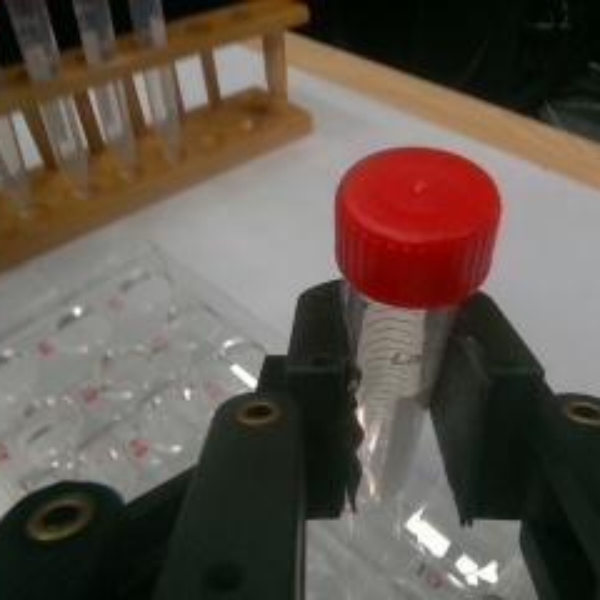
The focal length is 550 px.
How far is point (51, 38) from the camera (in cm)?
26.4
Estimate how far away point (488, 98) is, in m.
1.55
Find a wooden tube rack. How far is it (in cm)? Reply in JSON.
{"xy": [246, 121], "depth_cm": 38.1}
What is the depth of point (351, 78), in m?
0.52
